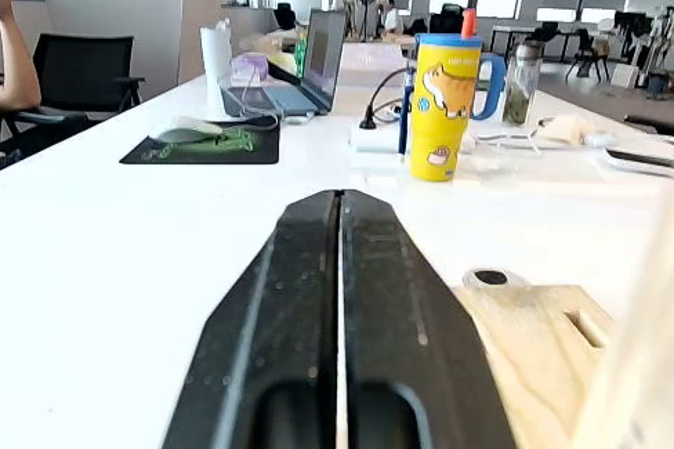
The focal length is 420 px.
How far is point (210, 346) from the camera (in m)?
0.057
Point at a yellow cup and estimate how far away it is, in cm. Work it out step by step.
Location: (446, 73)
Endpoints: (447, 179), (463, 39)
Span in the image = sqrt((463 - 447)^2 + (179 - 39)^2) = 141 px
Actual span: about 19.6 cm
Distance = focal length * actual span / span in the image = 420 * 19.6 / 141 = 58.4 cm
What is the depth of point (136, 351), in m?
0.293
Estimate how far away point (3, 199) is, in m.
0.508
